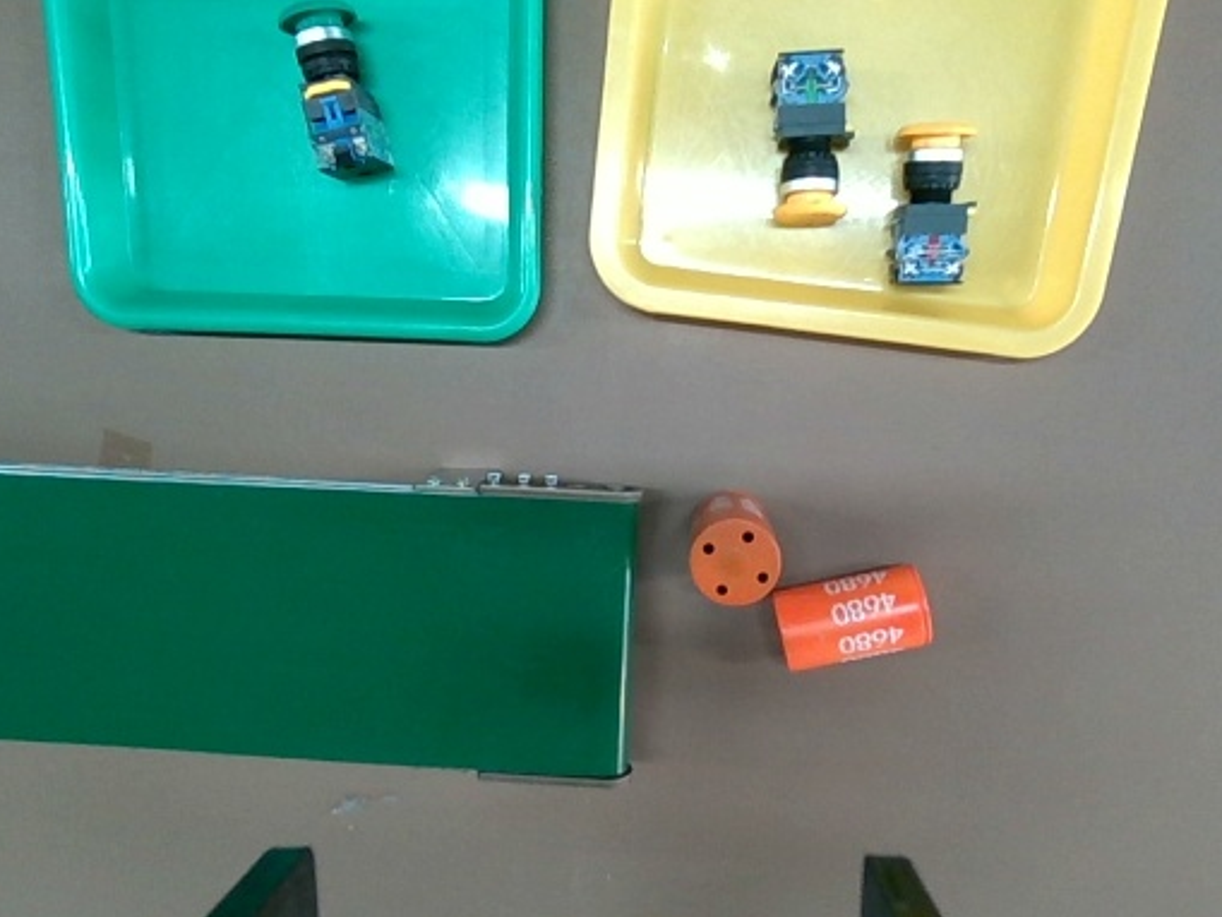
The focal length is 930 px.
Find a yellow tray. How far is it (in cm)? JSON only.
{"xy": [1033, 49], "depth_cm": 47.3}
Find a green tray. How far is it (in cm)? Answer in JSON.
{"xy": [207, 224], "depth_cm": 50.9}
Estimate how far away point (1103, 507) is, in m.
0.525
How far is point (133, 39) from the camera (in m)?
0.489
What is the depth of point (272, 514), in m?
0.472
